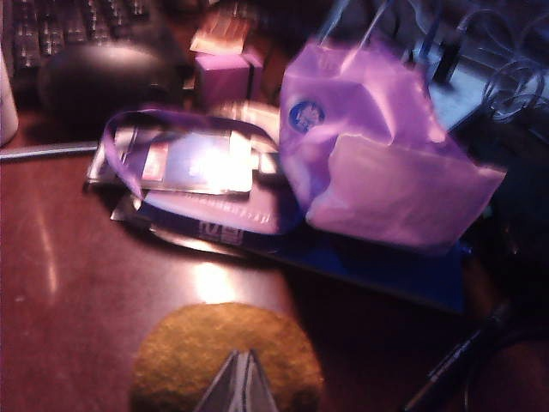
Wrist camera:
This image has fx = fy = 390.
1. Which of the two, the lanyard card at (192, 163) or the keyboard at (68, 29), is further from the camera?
The keyboard.
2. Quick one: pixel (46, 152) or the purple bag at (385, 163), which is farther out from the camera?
Pixel (46, 152).
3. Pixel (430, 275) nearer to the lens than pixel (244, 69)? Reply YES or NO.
YES.
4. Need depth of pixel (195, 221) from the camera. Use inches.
9.0 inches.
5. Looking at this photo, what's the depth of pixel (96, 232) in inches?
8.9 inches.
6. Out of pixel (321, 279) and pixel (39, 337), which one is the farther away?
Pixel (321, 279).
